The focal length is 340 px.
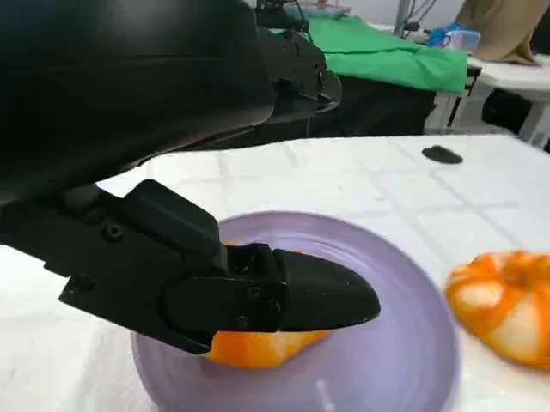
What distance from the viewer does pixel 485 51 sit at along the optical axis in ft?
3.181

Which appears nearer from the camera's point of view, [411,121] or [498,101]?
[411,121]

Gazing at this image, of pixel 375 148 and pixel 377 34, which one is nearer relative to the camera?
pixel 375 148

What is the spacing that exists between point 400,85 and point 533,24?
0.508 meters

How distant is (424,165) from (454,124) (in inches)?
15.31

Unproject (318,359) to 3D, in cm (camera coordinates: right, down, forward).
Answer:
(2.4, 9.5, 21.0)

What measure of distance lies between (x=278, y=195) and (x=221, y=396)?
23.1 cm

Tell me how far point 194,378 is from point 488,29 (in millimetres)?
1186

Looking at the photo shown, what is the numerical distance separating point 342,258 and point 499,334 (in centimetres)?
11.7

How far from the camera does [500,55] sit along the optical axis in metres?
0.935

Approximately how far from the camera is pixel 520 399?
197 mm

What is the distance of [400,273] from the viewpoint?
0.846 feet

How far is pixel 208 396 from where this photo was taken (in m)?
0.184

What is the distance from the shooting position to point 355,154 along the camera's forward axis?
493 millimetres

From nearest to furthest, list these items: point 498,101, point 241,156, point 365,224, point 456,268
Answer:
point 456,268, point 365,224, point 241,156, point 498,101

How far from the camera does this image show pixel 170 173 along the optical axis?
1.342 ft

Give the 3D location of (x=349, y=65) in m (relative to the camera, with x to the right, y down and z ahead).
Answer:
(0.137, -0.280, 0.663)

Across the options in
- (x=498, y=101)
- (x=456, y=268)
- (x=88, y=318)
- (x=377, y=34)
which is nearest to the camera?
(x=88, y=318)

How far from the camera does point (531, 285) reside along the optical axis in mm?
231

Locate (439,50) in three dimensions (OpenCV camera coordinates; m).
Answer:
(0.349, -0.344, 0.730)

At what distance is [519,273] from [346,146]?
309mm

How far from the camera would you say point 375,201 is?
38.4 cm

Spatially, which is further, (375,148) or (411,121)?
(411,121)
